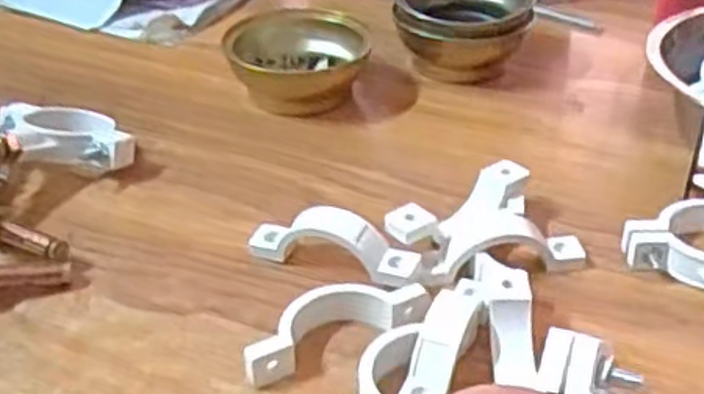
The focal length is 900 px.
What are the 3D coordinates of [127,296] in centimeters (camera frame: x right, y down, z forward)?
(-11.0, 4.9, 44.4)

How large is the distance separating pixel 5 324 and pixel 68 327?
0.100 feet

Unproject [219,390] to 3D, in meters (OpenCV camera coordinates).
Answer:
(-0.058, 0.084, 0.392)

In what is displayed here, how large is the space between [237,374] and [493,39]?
327 millimetres

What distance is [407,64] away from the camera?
66.6cm

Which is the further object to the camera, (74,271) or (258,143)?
(258,143)

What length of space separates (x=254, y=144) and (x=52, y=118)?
126 millimetres

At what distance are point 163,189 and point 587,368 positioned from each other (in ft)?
0.998

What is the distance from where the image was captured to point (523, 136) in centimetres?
60.1

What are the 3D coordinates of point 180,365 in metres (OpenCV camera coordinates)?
(-0.077, 0.075, 0.404)

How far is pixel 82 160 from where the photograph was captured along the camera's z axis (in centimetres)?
52.2

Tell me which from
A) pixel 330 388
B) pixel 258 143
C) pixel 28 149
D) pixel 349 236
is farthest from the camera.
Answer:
pixel 258 143

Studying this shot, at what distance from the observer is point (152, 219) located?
0.498 m

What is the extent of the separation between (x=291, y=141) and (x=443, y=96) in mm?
115

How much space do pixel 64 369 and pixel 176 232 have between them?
11.0cm

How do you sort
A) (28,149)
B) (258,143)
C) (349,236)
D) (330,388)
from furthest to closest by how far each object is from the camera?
(258,143) → (28,149) → (349,236) → (330,388)

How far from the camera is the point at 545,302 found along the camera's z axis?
0.434 m

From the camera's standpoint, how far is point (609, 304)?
0.434 meters

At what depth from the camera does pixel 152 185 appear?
0.524 meters

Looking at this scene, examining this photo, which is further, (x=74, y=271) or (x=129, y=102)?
(x=129, y=102)

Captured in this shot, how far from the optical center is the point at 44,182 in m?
0.534

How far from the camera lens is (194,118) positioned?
0.599 metres

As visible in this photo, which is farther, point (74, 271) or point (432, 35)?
point (432, 35)
